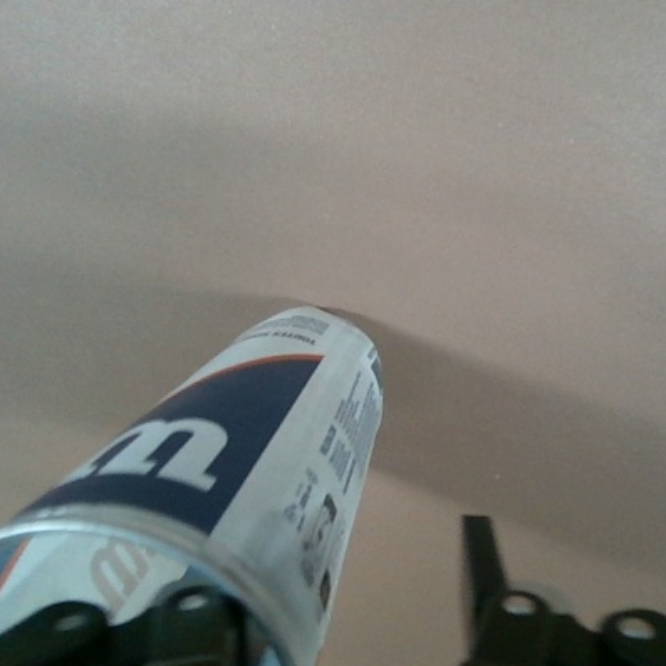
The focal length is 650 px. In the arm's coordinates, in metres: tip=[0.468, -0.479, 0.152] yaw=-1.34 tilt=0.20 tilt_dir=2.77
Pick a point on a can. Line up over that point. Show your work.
Can: at (230, 489)
Where the gripper would land: (427, 378)
Gap right in the image ≈ -0.023 m
Gap up in the image ≈ 0.038 m, after correcting for the viewing angle (in raw pixels, the point is below the landing spot)
Image right, in the arm's axes = (cos(yaw), sin(yaw)) = (cos(-1.34), sin(-1.34)) = (0.229, -0.973)
Image up, in the arm's axes = (-sin(yaw), cos(yaw)) = (0.973, 0.229)
Move = gap right × image right + gap up × image up = -0.023 × (0.229, -0.973) + 0.038 × (0.973, 0.229) = (0.032, 0.031) m
New position = tip + move = (0.468, -0.479) + (0.032, 0.031) = (0.500, -0.448) m
Distance to move = √(0.032² + 0.031²) = 0.045 m
Lined up already (within 0.02 m)? 0.045 ≥ 0.02, so no
